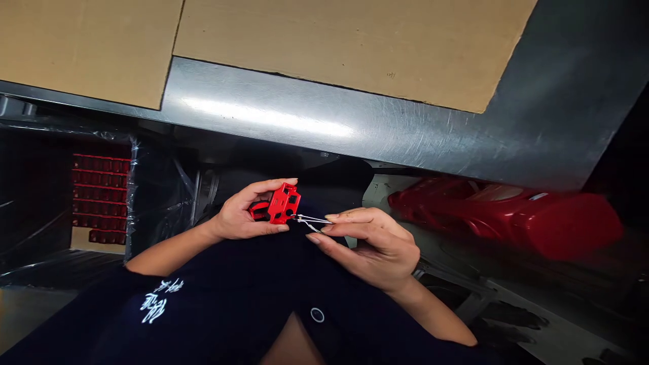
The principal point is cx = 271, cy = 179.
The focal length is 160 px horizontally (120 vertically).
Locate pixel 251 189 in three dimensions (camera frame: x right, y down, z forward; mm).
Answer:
(-24, 16, 193)

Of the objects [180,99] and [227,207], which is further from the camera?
[180,99]

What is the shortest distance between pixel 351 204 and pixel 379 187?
80.5 centimetres

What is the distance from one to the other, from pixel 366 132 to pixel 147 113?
336 millimetres

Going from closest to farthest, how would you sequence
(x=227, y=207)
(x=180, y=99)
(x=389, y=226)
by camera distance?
(x=389, y=226) → (x=227, y=207) → (x=180, y=99)

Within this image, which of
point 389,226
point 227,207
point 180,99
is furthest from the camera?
point 180,99

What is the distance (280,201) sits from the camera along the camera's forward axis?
0.605 feet

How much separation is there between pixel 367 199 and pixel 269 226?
1124 mm

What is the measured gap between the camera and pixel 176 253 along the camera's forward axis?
229 mm

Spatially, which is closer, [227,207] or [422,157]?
[227,207]

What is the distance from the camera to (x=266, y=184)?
18.9 centimetres

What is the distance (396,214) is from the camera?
1055mm

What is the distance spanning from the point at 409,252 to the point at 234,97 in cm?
32.2

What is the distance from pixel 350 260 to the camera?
158mm

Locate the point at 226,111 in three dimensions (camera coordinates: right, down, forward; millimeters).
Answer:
(-68, -136, 243)

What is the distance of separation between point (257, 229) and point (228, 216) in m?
0.042

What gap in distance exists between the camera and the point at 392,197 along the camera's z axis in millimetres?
1078

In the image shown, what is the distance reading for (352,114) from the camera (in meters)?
0.244

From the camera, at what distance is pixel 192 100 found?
0.242 meters

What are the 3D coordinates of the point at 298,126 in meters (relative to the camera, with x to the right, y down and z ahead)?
(0.042, -0.107, 0.247)

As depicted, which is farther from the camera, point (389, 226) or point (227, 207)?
point (227, 207)

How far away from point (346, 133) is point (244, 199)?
20.2 cm

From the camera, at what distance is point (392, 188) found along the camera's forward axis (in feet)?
3.666
